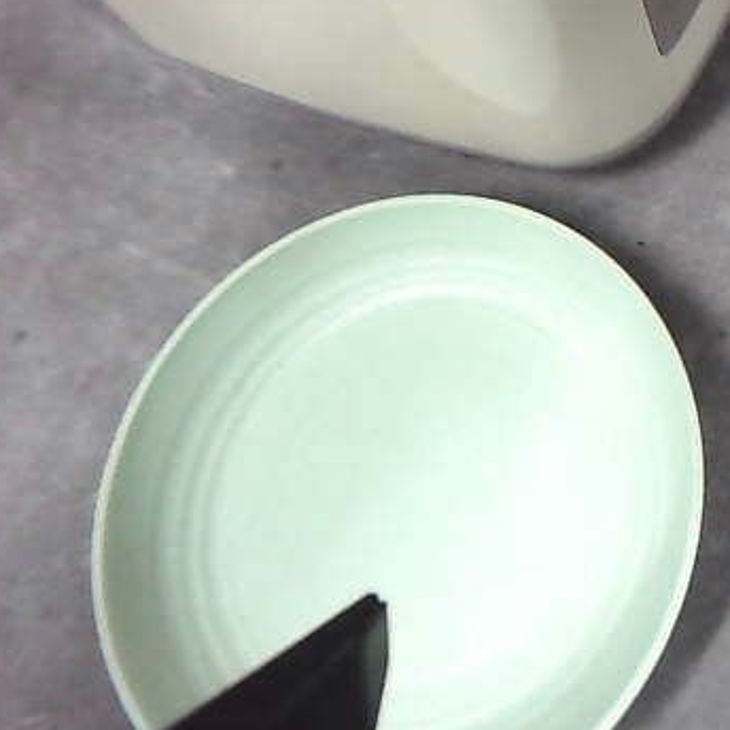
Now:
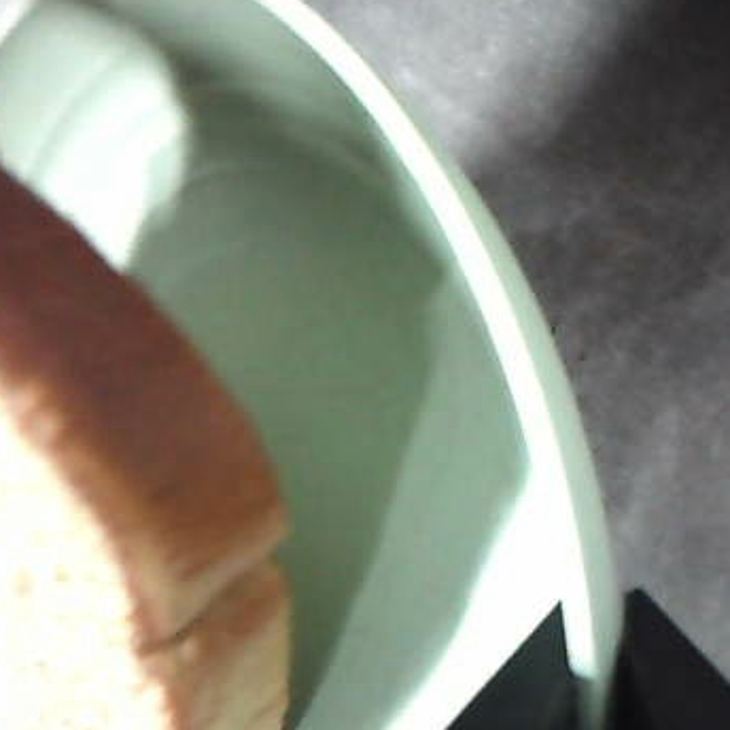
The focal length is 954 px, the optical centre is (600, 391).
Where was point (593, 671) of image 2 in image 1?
moved
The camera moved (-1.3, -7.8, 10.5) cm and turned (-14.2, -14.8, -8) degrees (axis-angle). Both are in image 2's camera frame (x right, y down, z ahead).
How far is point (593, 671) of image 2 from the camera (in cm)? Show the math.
In image 1: it moved, so can't triangulate
Depth by eye ≈ 9.8 cm
